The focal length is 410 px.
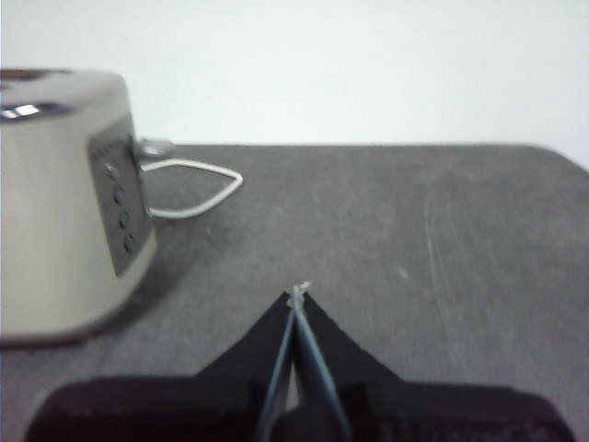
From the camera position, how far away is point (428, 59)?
26.73 inches

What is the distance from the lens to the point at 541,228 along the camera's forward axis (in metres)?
0.47

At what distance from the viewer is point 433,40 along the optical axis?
2.181 ft

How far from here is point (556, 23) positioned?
0.64 m

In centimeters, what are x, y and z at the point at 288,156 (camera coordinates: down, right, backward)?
(-10.8, -2.3, -70.4)

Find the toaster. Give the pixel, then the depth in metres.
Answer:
(64, 203), 0.263 metres

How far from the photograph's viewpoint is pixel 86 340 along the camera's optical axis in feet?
1.03

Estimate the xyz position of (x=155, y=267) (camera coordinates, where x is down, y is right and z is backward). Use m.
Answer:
(0.047, -0.144, -0.408)

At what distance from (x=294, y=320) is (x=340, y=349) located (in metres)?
0.02

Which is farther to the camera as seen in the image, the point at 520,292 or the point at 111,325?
the point at 520,292

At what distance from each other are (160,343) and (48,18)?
2.068 feet

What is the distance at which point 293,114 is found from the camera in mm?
732

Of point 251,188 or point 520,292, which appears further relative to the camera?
point 251,188

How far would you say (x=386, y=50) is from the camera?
675mm

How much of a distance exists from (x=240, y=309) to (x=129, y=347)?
0.291ft

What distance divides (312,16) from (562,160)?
0.46 metres

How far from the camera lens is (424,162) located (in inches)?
26.43

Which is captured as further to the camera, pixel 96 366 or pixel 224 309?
pixel 224 309
